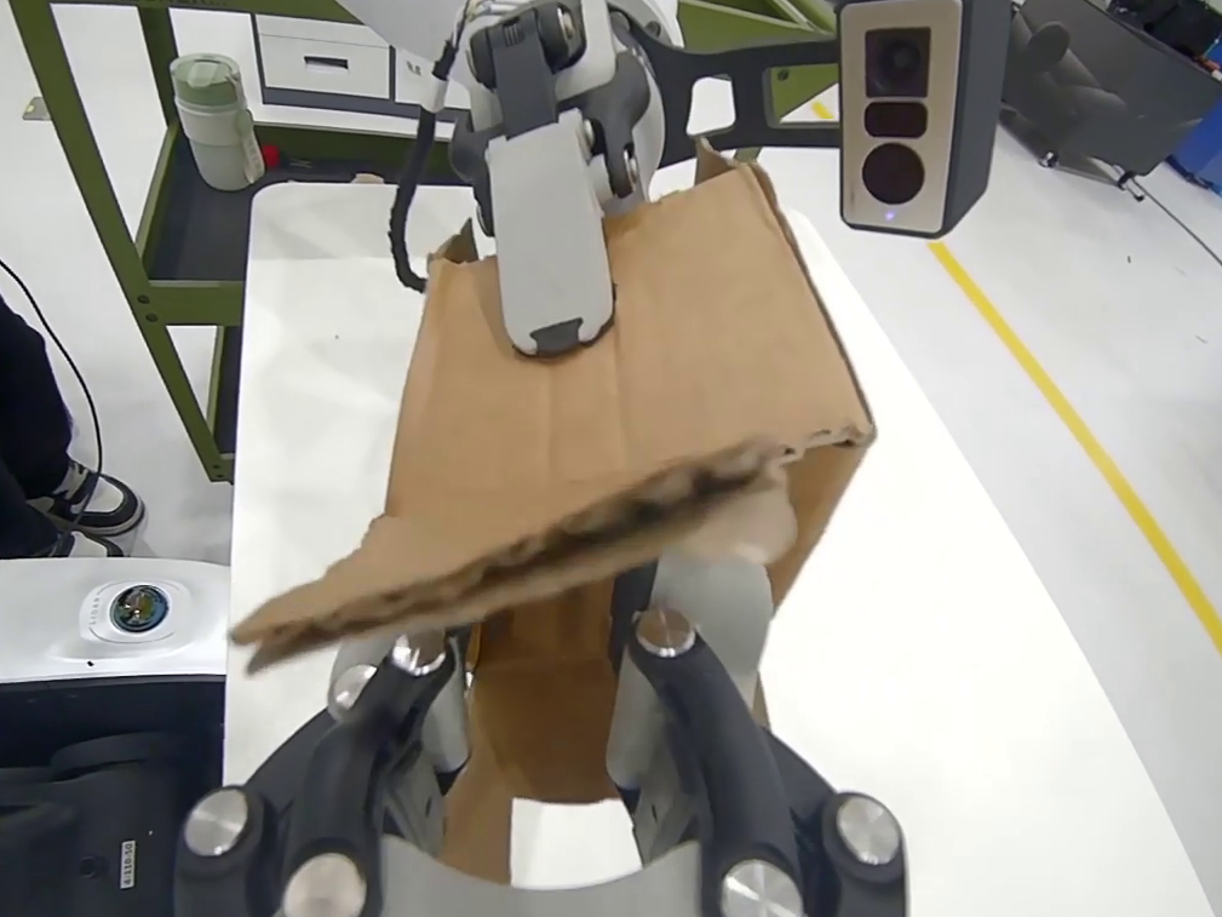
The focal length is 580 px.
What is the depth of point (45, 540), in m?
0.711
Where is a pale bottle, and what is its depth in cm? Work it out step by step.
Pixel: (210, 124)
Edges: (184, 130), (250, 113)
Apparent size = √((250 − 184)² + (130 − 113)²) = 68 px
True size ≈ 8.0 cm
Distance = focal length × true size / apparent size = 580 × 8.0 / 68 = 68.2 cm
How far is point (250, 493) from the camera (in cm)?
37.3
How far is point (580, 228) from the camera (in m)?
0.139
